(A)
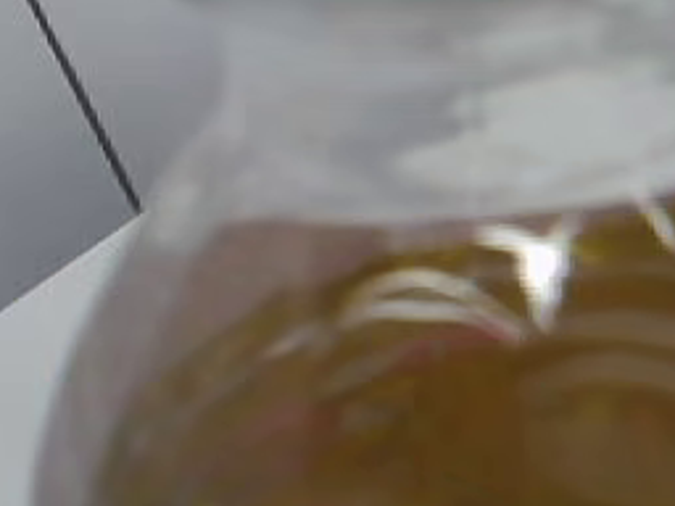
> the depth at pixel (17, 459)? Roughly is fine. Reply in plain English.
Around 40 cm.
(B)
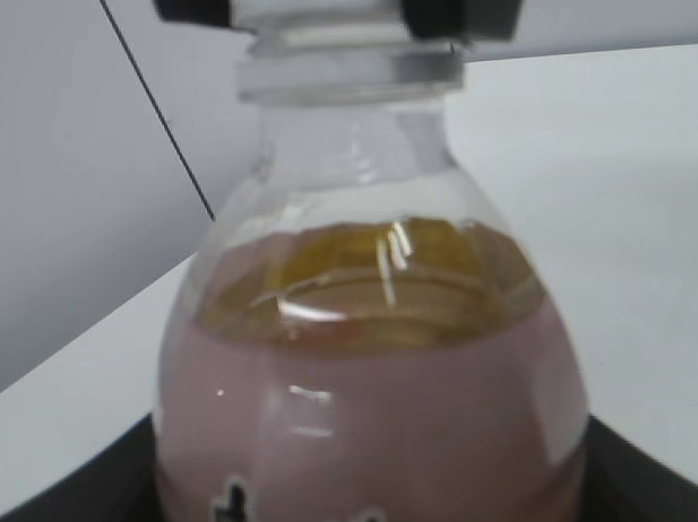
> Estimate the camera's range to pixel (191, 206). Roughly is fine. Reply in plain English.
The camera is 58 cm from pixel (191, 206).
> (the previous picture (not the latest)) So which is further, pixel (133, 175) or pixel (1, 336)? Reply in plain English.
The more distant is pixel (133, 175).
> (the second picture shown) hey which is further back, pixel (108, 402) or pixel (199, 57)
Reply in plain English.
Pixel (199, 57).
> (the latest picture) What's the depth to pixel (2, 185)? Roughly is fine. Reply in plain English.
Around 45 cm.
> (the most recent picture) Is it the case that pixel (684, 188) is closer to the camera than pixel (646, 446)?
no
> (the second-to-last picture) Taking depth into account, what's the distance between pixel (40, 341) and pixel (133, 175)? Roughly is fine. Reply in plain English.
Best guess: 18 cm.
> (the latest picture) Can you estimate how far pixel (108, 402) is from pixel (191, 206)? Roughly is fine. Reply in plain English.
The distance is about 27 cm.
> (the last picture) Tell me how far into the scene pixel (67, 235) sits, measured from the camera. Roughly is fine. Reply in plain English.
I'd say 50 cm.
